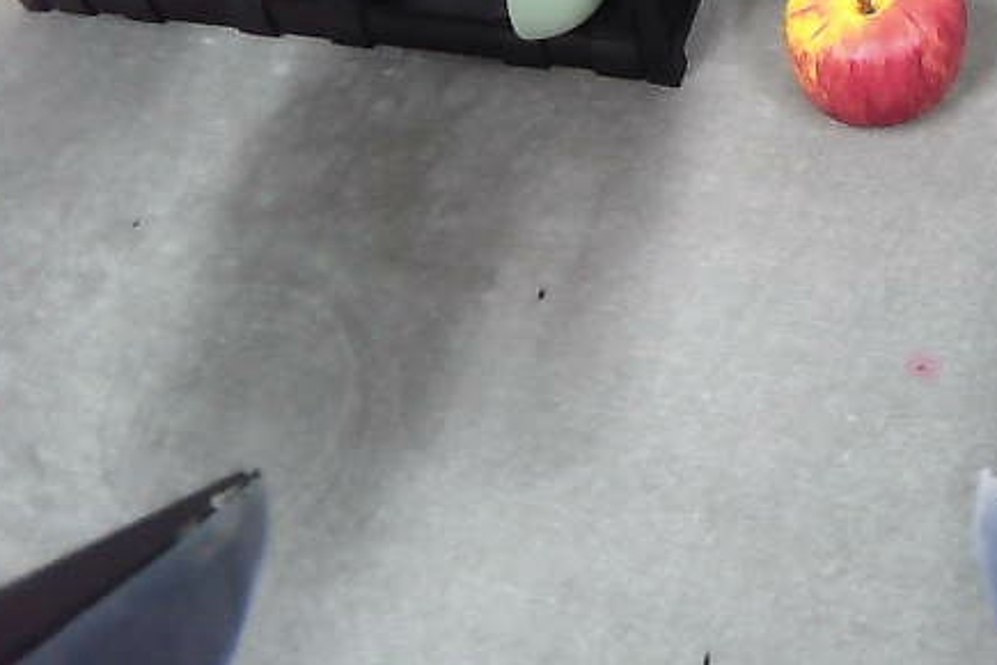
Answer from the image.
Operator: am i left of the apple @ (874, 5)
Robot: Yes
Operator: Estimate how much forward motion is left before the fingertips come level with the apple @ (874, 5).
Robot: 29.2 centimetres
